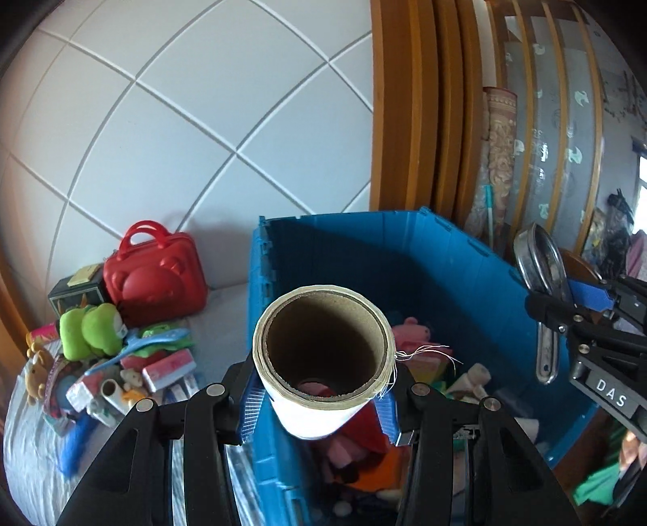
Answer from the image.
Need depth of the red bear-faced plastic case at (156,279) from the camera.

Roughly 55.8 cm.

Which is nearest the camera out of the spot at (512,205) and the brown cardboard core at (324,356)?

The brown cardboard core at (324,356).

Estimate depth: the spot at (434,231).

Roughly 52.2 cm.

